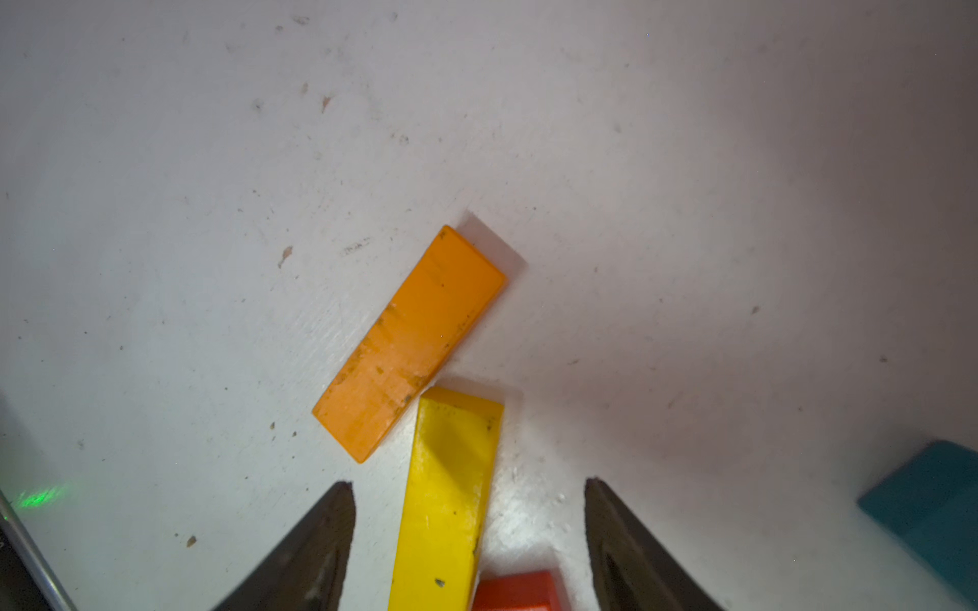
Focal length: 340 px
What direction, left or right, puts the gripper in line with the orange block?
left

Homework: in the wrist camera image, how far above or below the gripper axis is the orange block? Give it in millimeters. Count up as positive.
20

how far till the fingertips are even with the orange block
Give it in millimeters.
43

